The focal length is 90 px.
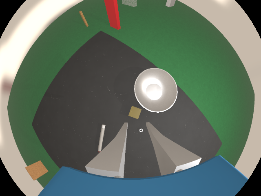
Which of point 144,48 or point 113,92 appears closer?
point 113,92

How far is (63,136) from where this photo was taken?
1.117ft

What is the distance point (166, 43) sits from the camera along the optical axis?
129.5 centimetres

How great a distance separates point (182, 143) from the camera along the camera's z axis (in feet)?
1.09

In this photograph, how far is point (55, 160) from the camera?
0.32 m

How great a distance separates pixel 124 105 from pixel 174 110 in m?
0.22

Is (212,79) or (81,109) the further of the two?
(212,79)

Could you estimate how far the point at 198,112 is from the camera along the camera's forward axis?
35.1cm

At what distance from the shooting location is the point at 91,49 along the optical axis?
39.9 centimetres

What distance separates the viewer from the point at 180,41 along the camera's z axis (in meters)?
1.31

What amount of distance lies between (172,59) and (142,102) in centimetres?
130.0

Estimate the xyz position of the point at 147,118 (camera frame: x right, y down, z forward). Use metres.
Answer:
(0.069, 0.082, 0.352)

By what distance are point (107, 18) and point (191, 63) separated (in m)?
2.03

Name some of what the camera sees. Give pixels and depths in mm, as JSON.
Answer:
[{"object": "marker", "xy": [101, 138], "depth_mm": 328}, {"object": "block", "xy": [134, 112], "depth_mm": 332}, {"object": "bowl", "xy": [155, 89], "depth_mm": 362}]

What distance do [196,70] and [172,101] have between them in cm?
145.2

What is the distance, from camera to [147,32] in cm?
133.3

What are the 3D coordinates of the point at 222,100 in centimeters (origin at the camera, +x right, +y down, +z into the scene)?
(192.2, 5.5, 114.9)
